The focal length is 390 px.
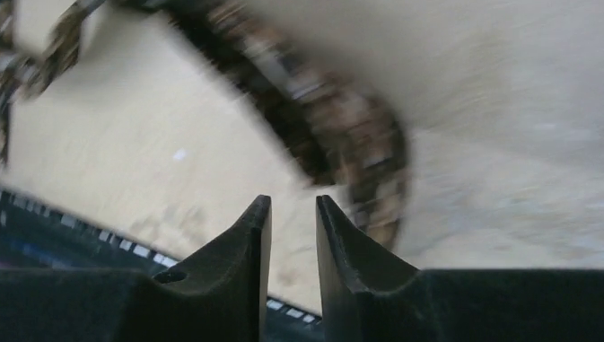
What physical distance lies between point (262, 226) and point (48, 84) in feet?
0.616

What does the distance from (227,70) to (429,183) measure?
0.355 feet

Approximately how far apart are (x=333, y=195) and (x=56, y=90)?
18.5 centimetres

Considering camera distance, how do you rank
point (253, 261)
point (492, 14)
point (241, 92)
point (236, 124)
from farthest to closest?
point (236, 124)
point (241, 92)
point (492, 14)
point (253, 261)

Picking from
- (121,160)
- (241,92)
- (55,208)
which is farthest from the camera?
(55,208)

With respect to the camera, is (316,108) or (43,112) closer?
(316,108)

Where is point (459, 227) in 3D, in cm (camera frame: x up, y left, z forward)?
(-2.8, -7.9, 19.7)

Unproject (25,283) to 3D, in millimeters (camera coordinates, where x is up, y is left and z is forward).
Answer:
(-10, 24, 33)

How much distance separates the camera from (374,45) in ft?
0.533

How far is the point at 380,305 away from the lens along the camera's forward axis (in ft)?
0.149

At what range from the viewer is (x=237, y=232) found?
0.340 feet

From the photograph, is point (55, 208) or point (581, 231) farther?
point (55, 208)

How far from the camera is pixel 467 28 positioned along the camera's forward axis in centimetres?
14.8

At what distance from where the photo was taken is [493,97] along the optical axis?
0.158 meters

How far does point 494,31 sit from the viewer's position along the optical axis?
14.6 cm

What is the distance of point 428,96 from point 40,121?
0.251 meters

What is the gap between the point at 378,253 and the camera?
90mm

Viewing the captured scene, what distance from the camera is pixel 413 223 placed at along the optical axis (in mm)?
205

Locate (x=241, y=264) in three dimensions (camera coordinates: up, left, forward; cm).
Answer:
(-2.0, 1.3, 8.4)

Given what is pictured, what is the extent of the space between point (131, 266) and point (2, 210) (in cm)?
13.7

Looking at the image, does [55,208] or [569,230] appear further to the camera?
[55,208]

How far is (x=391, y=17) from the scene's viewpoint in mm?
155
